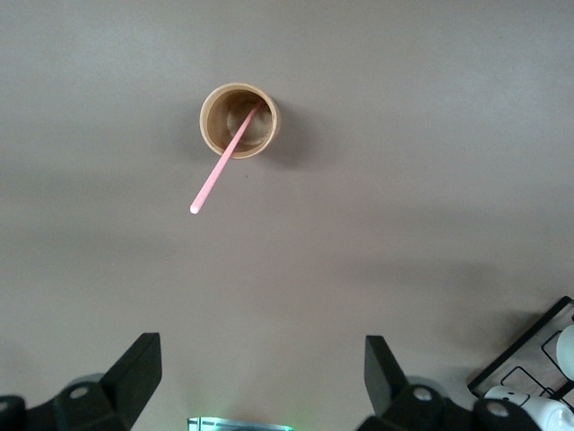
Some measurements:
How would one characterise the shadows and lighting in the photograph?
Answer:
The lighting is soft and diffuse, producing shadows with blurred edges.
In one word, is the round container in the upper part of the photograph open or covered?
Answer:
Open
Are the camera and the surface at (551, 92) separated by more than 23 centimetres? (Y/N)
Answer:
Y
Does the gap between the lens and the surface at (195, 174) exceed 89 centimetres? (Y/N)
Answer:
N
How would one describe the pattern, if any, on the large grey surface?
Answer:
Plain, without a distinct pattern
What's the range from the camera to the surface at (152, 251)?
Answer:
About 54.9 centimetres
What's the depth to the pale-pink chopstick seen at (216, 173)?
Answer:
About 34.6 centimetres
